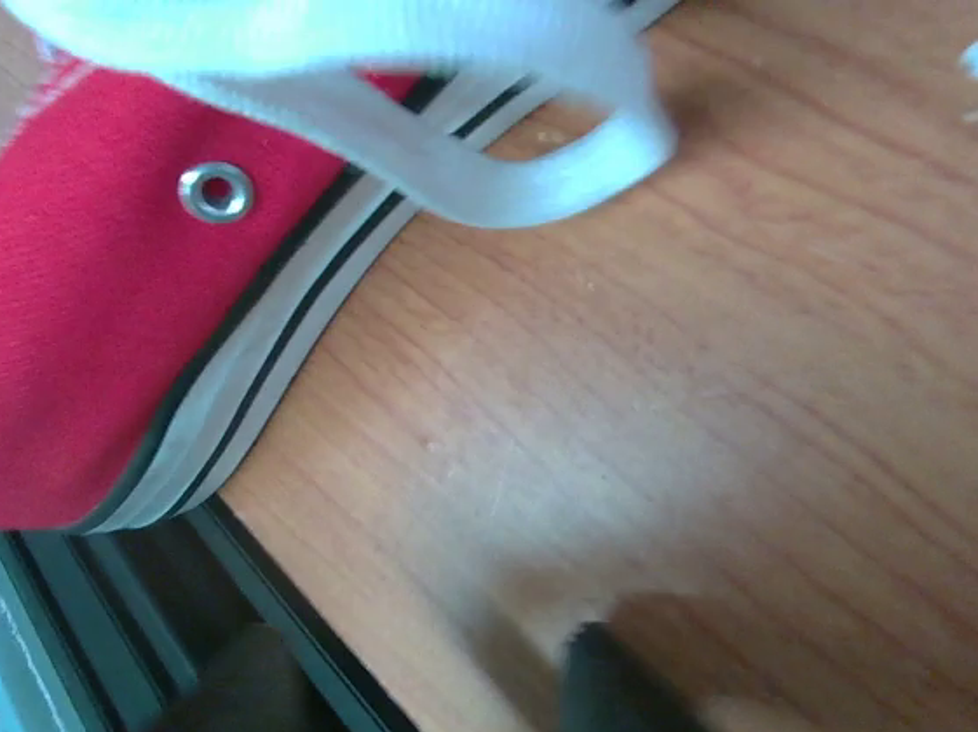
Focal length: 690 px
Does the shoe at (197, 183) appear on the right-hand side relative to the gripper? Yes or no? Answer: no
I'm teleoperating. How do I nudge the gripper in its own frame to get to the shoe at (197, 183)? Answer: left by 1.1 inches, up by 2.4 inches, forward by 0.5 inches
